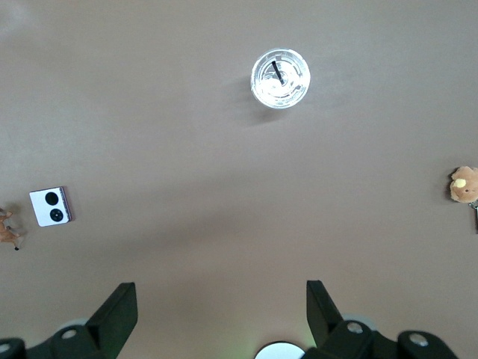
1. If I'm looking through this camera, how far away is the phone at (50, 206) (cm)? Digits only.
66.3
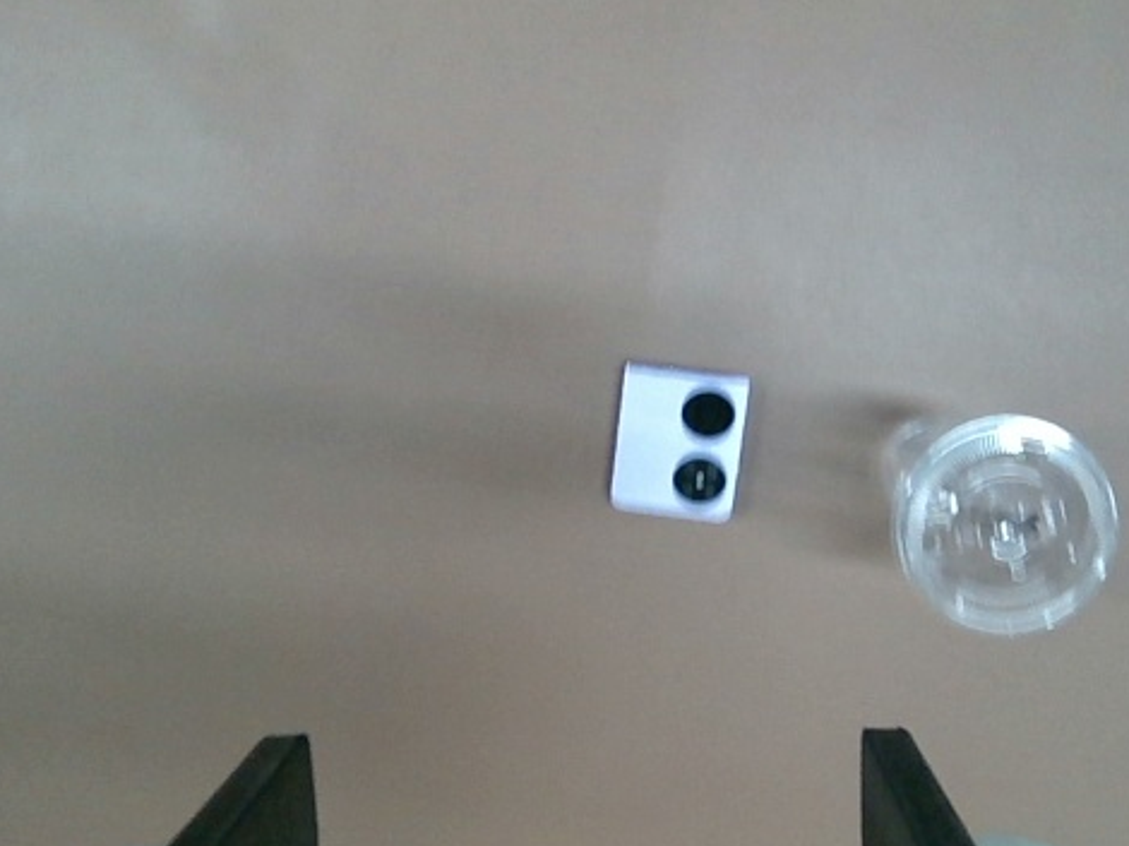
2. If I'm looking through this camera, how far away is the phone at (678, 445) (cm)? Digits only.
56.3
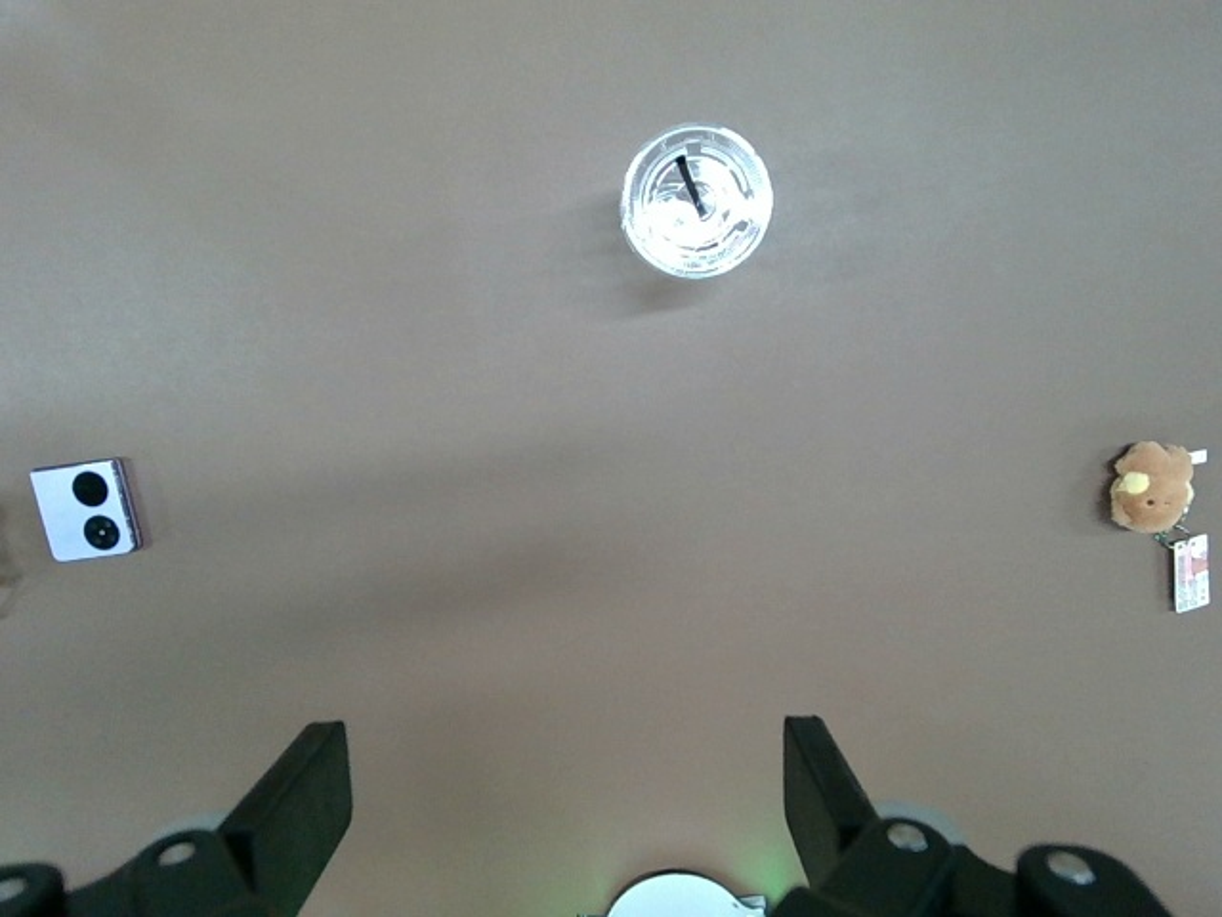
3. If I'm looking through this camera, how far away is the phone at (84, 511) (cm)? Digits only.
64.5
